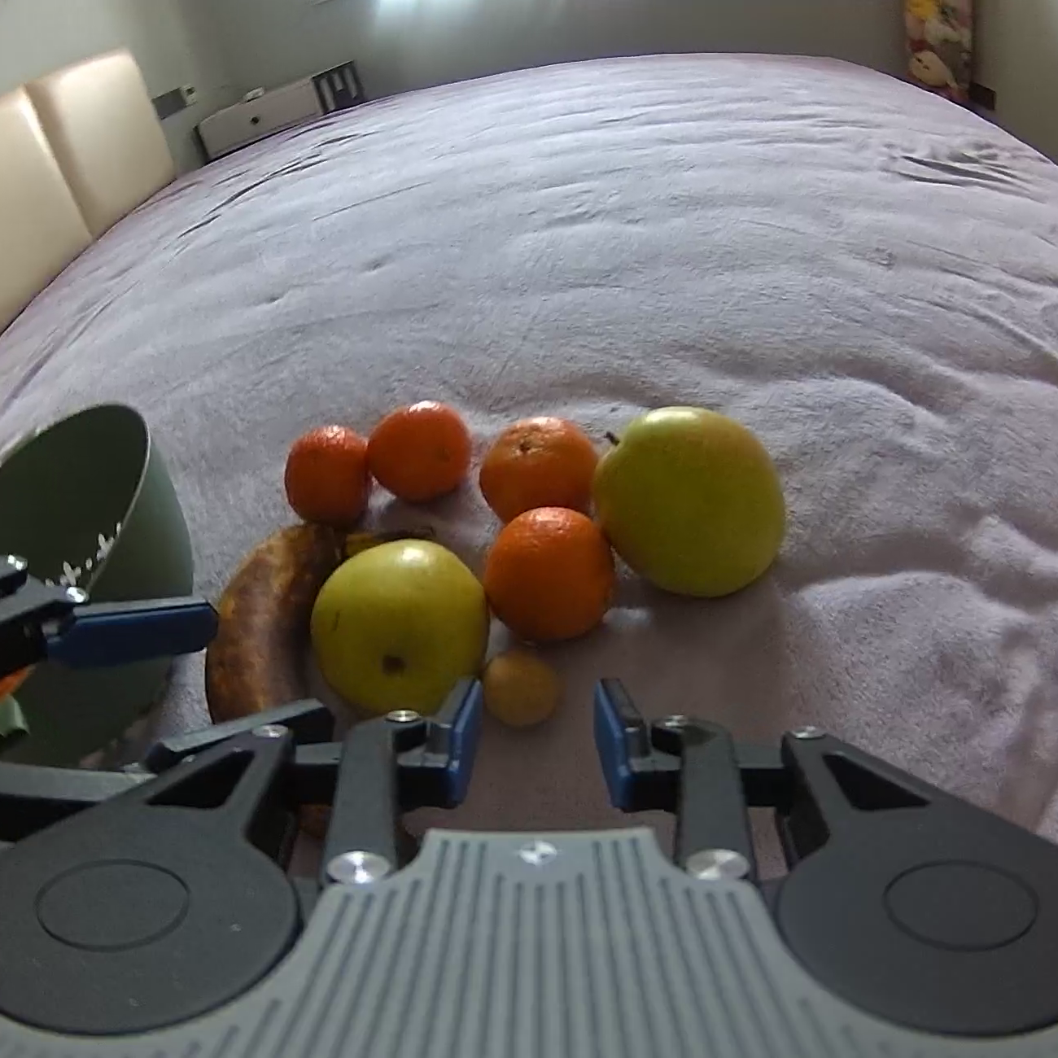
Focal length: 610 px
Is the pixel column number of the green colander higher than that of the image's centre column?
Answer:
no
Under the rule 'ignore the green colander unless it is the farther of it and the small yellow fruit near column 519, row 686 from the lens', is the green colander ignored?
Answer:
no
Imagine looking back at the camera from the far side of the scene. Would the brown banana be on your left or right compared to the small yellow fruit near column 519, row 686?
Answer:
right
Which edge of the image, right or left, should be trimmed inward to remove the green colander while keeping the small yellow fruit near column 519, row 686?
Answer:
left
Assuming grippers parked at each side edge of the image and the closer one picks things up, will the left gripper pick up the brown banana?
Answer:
yes
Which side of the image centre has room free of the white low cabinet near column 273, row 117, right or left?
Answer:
right
